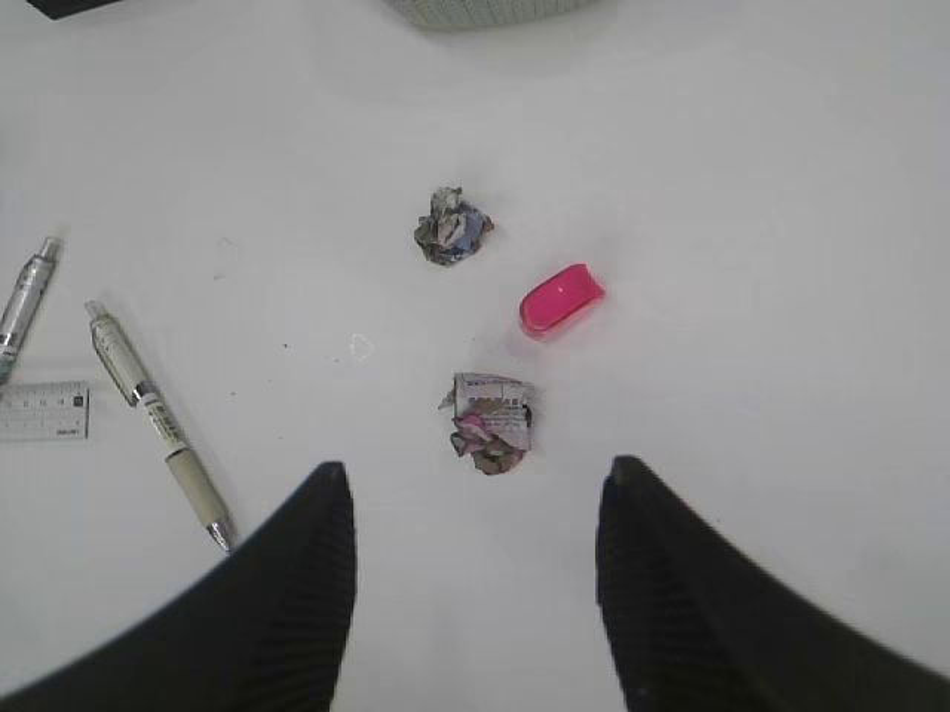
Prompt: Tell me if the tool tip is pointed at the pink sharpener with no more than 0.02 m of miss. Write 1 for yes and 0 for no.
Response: 0

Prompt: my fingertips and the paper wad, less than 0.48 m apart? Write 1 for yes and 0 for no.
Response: 1

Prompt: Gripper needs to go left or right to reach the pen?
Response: left

